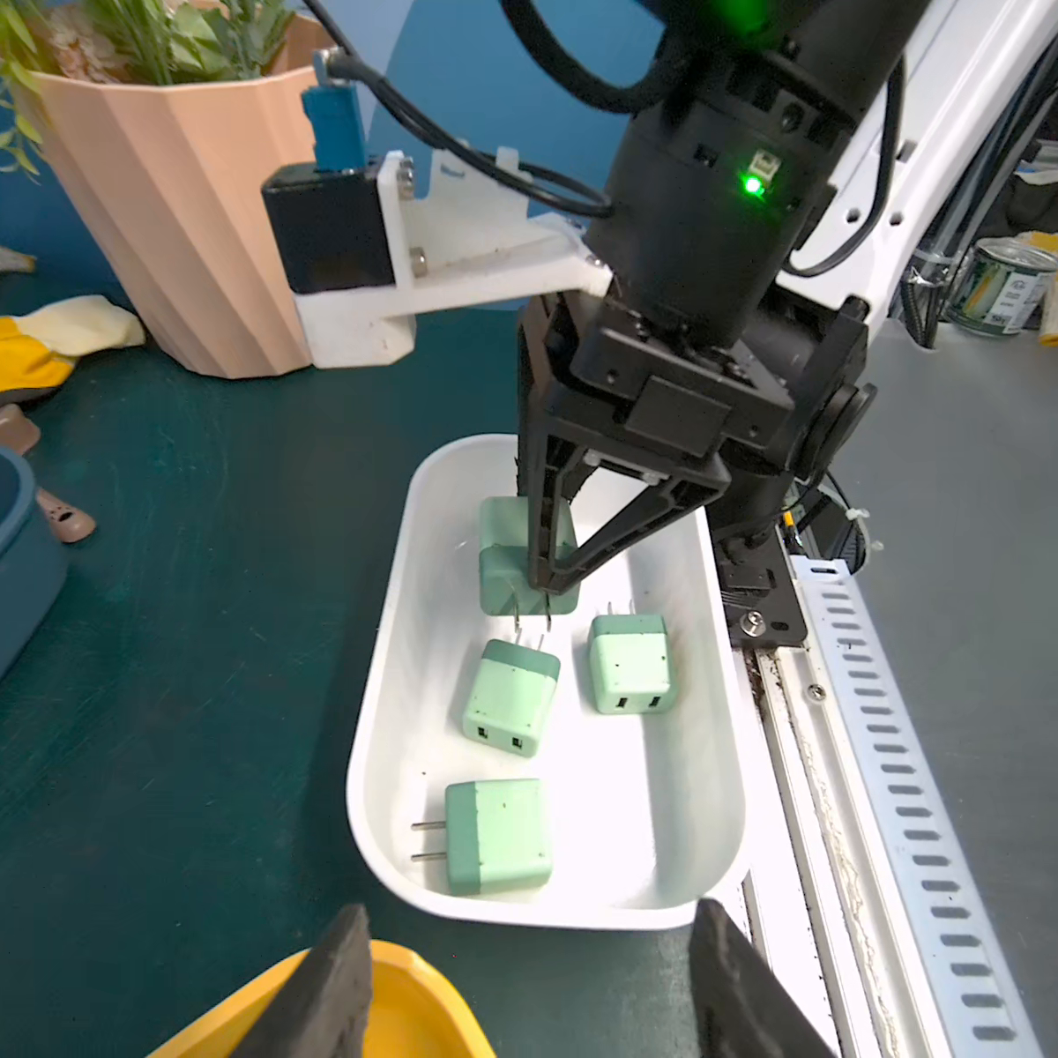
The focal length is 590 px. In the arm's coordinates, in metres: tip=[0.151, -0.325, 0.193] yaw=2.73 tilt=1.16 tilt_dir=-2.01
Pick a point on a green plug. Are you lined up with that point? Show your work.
Green plug: pixel (626, 637)
Going straight down, the gripper lands at: (505, 1011)
Error right in the picture ~ 0.058 m
Error up in the picture ~ 0.147 m
Picture right, in the arm's axes = (cos(yaw), sin(yaw)) = (cos(2.73), sin(2.73)) = (-0.916, 0.400)
Picture up, in the arm's axes = (-sin(yaw), cos(yaw)) = (-0.400, -0.916)
Move = error right * picture right + error up * picture up = 0.058 * (-0.916, 0.400) + 0.147 * (-0.400, -0.916) = (-0.112, -0.111) m
Goal = tip + move = (0.151, -0.325) + (-0.112, -0.111) = (0.039, -0.436) m
Distance to move = sqrt((-0.112)**2 + (-0.111)**2) = 0.158 m
Lined up (within 0.02 m)? 0.158 >= 0.02, so no
